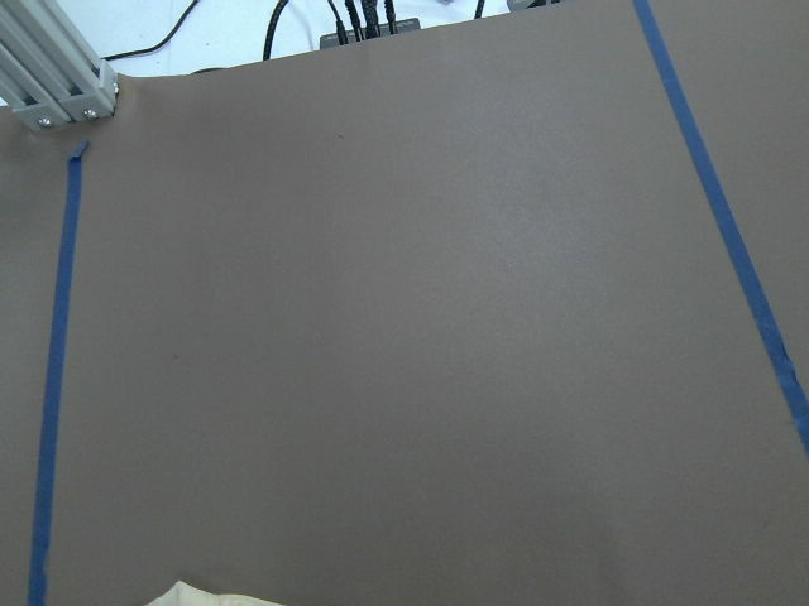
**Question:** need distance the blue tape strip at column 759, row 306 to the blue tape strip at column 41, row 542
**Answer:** 402 millimeters.

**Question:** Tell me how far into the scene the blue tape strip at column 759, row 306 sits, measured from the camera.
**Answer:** 312 millimeters.

